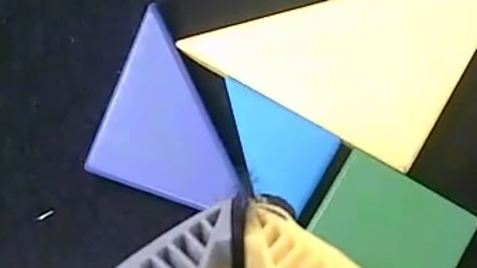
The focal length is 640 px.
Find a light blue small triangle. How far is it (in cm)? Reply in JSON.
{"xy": [277, 151], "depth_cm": 15.9}
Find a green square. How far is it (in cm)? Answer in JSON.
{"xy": [393, 229], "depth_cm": 15.4}
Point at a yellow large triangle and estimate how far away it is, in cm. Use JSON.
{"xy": [373, 52], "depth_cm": 16.4}
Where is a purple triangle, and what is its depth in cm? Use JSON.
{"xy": [158, 119], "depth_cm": 16.2}
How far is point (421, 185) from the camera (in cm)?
15.5
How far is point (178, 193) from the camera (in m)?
0.157
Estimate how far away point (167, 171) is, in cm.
15.9
